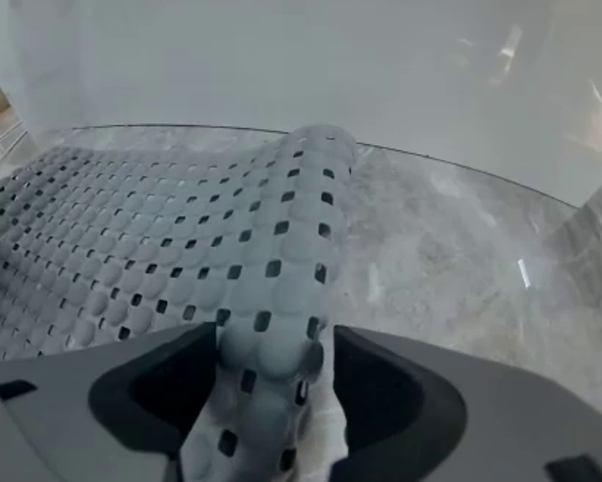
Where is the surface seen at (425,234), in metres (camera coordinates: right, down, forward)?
(0.117, -0.005, 0.197)

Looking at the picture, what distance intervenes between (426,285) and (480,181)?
18.7 centimetres

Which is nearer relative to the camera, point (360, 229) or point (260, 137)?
point (360, 229)

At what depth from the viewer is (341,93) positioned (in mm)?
216

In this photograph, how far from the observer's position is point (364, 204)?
0.211 metres

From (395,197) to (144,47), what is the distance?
0.362 m

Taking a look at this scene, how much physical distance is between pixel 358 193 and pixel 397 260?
0.078m

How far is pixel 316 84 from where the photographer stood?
0.213 metres

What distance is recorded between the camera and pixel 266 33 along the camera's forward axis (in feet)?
0.562

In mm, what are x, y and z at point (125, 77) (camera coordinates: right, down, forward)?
(-256, -239, 216)

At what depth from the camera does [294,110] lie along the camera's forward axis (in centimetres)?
24.3

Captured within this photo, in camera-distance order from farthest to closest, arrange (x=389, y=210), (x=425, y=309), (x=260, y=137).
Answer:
(x=260, y=137) → (x=389, y=210) → (x=425, y=309)

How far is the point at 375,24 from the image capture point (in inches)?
5.96

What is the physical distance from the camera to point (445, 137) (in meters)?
0.230

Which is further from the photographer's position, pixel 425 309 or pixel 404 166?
pixel 404 166

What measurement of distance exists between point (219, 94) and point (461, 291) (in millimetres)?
340

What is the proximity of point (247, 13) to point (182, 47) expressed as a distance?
0.307 feet

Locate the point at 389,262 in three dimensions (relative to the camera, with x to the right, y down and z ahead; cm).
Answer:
(7.4, 1.8, 18.1)

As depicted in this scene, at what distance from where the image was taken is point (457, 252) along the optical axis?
18.9cm

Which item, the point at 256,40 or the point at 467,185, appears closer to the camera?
the point at 256,40

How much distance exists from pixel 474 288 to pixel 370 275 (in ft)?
0.321

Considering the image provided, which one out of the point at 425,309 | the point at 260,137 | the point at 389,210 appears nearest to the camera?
the point at 425,309

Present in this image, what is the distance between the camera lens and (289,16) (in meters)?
0.156
